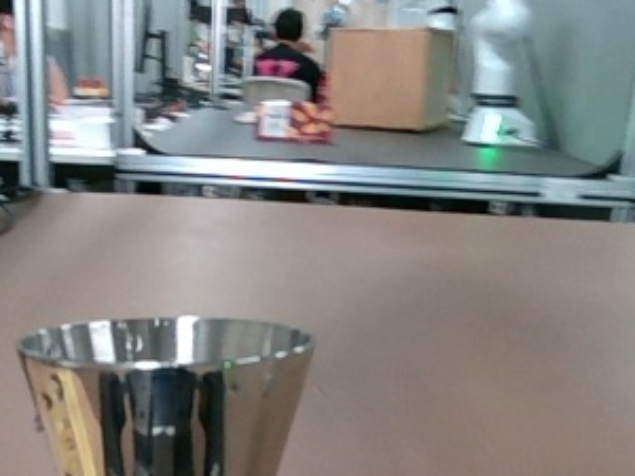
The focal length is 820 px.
Question: Depth check: which is nearer the camera, the point at (x=422, y=244) or the point at (x=227, y=388)?
Answer: the point at (x=227, y=388)

Question: What's the camera's distance to the point at (x=142, y=155)?
Answer: about 196.4 centimeters

Question: How far off is the point at (x=454, y=307) from whoever took this picture?
Answer: about 81.7 centimeters

Question: What's the camera's distance to the point at (x=83, y=333)?
Answer: about 14.2 centimeters

Question: Okay, how far behind the point at (x=206, y=204) does the point at (x=490, y=9) sit?
Answer: about 118.7 centimeters

